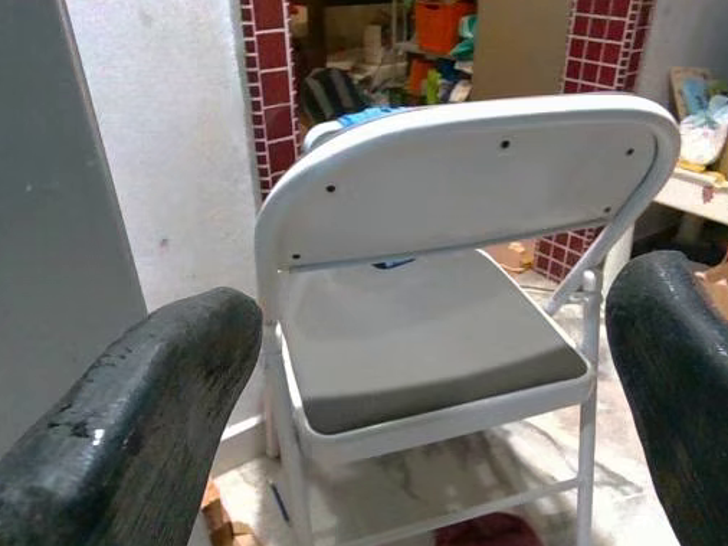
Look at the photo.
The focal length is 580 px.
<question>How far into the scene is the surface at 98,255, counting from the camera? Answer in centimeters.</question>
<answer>It's about 39.2 cm away.</answer>
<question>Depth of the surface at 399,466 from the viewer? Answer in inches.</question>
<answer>About 42.9 in.</answer>
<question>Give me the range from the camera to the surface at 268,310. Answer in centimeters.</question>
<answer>Approximately 62.3 cm.</answer>
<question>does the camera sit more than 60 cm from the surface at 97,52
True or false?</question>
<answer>True.</answer>
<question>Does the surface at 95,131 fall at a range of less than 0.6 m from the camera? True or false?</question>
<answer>True.</answer>
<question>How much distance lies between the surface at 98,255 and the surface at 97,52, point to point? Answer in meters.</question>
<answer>Just about 0.452 m.</answer>
